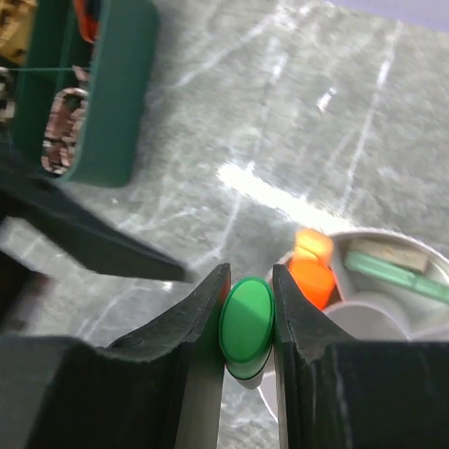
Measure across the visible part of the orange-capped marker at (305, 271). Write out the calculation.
Actual size ≈ 2.9 cm
Endpoints: (293, 259), (329, 295)
Apparent size = sqrt((329 - 293)^2 + (295 - 259)^2) = 51 px
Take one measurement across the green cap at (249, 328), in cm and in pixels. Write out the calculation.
Actual size ≈ 1.2 cm
Endpoints: (219, 328), (272, 328)
Apparent size = 272 - 219 = 53 px
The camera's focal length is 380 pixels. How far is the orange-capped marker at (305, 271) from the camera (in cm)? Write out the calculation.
Distance = focal length * actual size / apparent size = 380 * 2.9 / 51 = 21.6 cm
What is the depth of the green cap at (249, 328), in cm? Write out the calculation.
Distance = focal length * actual size / apparent size = 380 * 1.2 / 53 = 8.6 cm
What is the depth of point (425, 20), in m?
0.320
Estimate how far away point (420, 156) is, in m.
0.314
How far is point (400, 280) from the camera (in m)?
0.258
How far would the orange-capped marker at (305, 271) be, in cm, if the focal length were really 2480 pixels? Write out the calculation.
Distance = focal length * actual size / apparent size = 2480 * 2.9 / 51 = 141.0 cm
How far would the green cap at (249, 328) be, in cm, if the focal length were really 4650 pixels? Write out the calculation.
Distance = focal length * actual size / apparent size = 4650 * 1.2 / 53 = 105.3 cm
